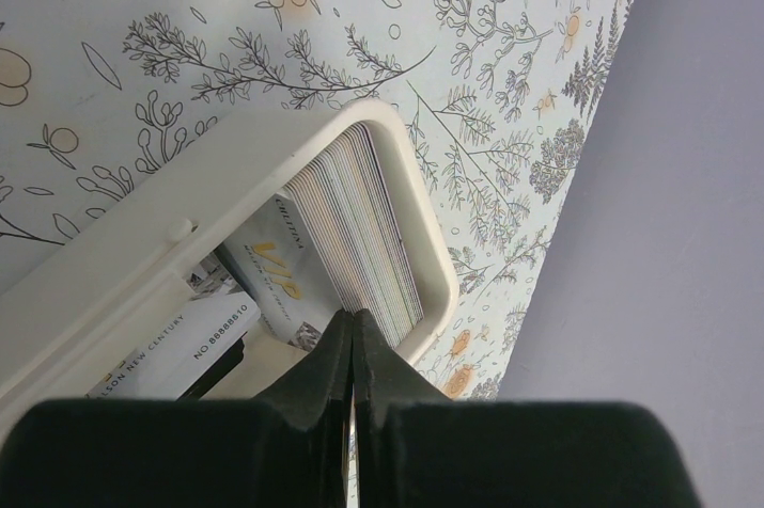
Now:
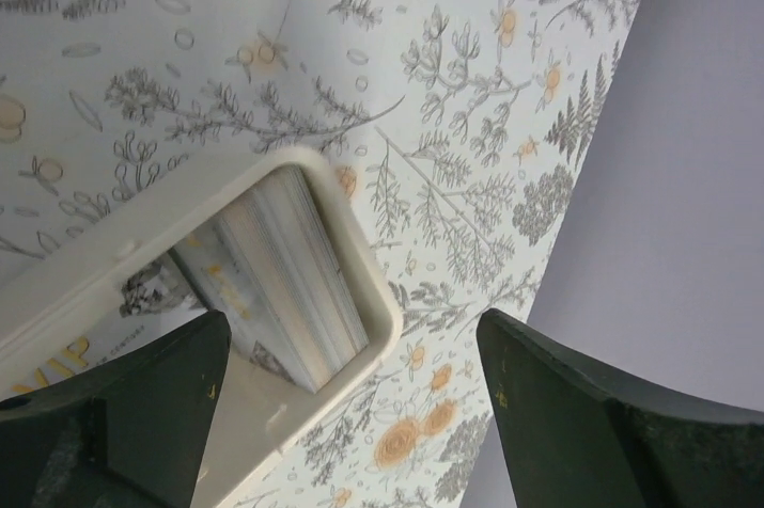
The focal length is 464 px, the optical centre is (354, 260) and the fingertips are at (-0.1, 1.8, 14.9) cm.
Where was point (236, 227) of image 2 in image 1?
[304, 196]
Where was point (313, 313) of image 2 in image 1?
[375, 288]
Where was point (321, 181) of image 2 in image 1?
[390, 140]
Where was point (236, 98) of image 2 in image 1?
[267, 49]
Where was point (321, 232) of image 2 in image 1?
[386, 198]
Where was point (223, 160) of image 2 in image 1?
[271, 120]
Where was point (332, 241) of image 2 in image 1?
[395, 208]
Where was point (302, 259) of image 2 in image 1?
[368, 230]
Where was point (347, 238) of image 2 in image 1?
[413, 203]
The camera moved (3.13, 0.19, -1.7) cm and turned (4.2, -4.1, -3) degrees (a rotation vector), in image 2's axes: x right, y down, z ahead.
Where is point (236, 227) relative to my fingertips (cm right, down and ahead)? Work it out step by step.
In image 1: (304, 196)
Lens distortion: small
Without the rotation = (304, 196) rotated by (-4.2, 4.1, 3) degrees = (340, 229)
Shift in x = 340 - 236 = 104 px
Pixels from centre = 340 - 354 = -14 px
Depth = (focal length × move right - pixels from centre × move ahead) / shift = (464 × 3.13 - (-14) × (-1.7)) / 104 = (1452.32 - 23.8) / 104 = 1428.52 / 104 = 13.7 cm
Right of the camera = (x - centre x) × depth / focal length = (236 - 354) × 13.7 / 464 = -3.5 cm
Down from the camera = (y - centre y) × depth / focal length = (227 - 260) × 13.7 / 464 = -1.0 cm
Offset = (right, down, depth) - fingertips = (-3.5, -1.0, 13.7) - (-0.1, 1.8, 14.9) = (-3.4, -2.8, -1.2) cm
Between the fingers? no
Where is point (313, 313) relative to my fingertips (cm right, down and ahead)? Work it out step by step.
In image 1: (375, 288)
Lens distortion: small
Without the rotation = (375, 288) rotated by (-4.2, 4.1, 3) degrees = (406, 325)
Shift in x = 406 - 313 = 93 px
Pixels from centre = 406 - 354 = 52 px
Depth = (focal length × move right - pixels from centre × move ahead) / shift = (464 × 3.13 - 52 × (-1.7)) / 93 = (1452.32 - (-88.4)) / 93 = 1540.72 / 93 = 16.6 cm
Right of the camera = (x - centre x) × depth / focal length = (313 - 354) × 16.6 / 464 = -1.5 cm
Down from the camera = (y - centre y) × depth / focal length = (313 - 260) × 16.6 / 464 = 1.9 cm
Offset = (right, down, depth) - fingertips = (-1.5, 1.9, 16.6) - (-0.1, 1.8, 14.9) = (-1.4, 0.1, 1.7) cm
Between the fingers? maybe
